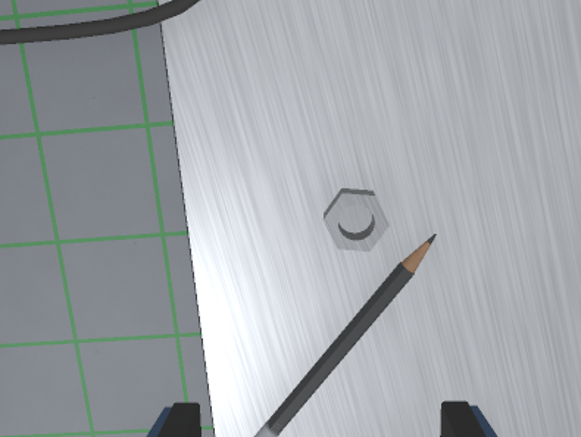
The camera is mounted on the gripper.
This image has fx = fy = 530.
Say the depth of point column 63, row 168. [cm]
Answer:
25.1 centimeters
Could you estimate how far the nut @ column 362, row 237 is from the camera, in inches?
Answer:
9.5 inches
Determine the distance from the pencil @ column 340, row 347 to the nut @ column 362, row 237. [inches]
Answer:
2.2 inches
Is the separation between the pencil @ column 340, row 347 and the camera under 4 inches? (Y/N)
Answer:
N
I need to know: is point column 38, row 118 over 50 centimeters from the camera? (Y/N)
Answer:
N
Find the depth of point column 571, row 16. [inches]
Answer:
8.8 inches
